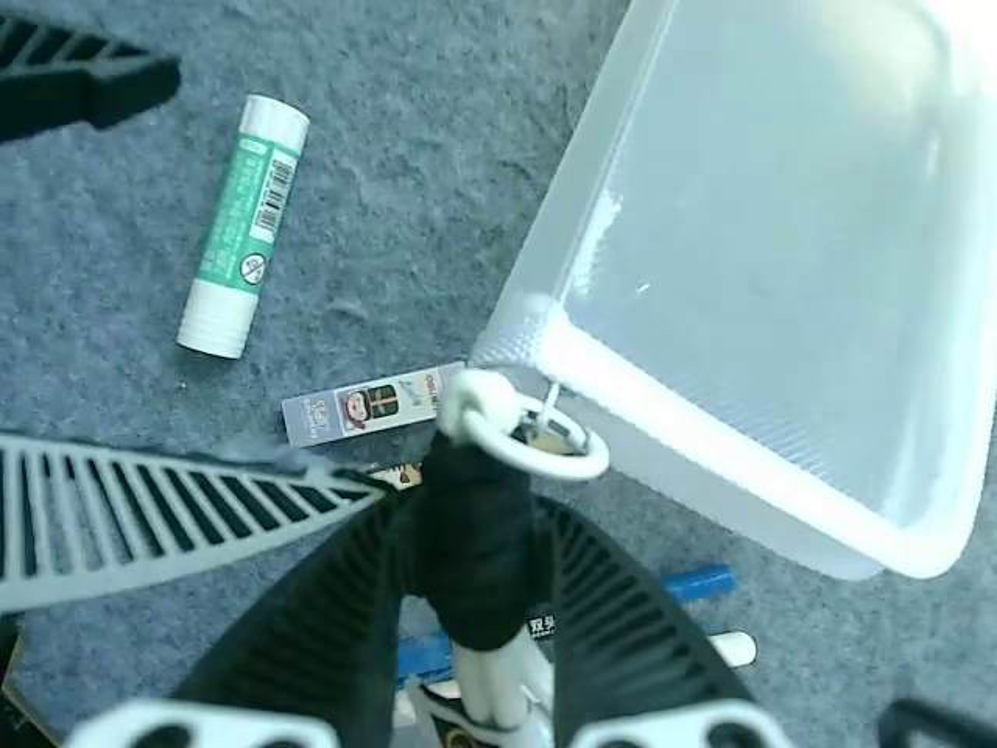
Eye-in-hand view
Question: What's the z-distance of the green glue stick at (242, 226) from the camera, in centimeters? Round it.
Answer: Close to 22 centimeters.

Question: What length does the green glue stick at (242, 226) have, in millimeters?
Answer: around 83 millimeters

